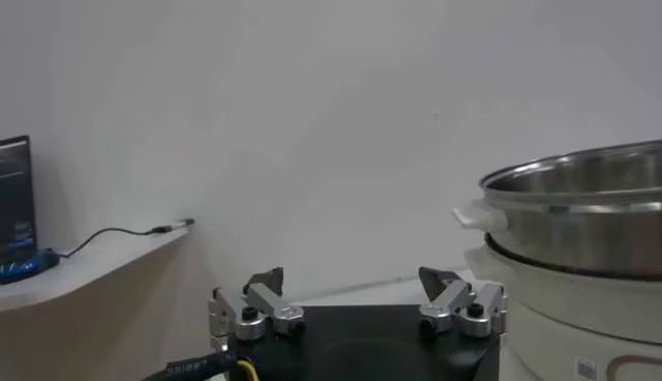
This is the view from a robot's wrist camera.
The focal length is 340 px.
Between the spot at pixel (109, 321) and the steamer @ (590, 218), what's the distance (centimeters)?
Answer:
It's about 90.0 cm.
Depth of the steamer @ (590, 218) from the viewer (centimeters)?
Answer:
27.4 cm from the camera.
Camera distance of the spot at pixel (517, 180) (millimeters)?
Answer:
475 mm.
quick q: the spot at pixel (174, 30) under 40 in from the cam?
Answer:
Yes.
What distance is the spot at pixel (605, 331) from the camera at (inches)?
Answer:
The camera is 11.3 in from the spot at pixel (605, 331).
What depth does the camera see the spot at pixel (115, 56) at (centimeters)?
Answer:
Maybe 68.3 cm.
